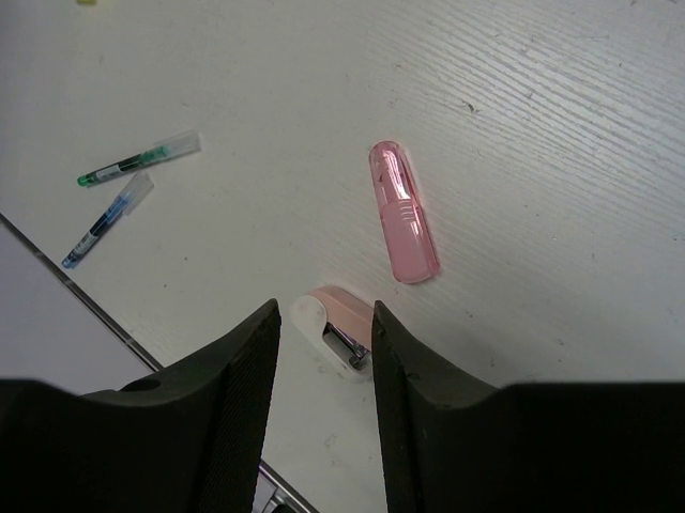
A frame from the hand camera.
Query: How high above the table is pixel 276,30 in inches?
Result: Its height is 0.0 inches.
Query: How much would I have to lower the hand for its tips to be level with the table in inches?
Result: I'd estimate 4.7 inches.
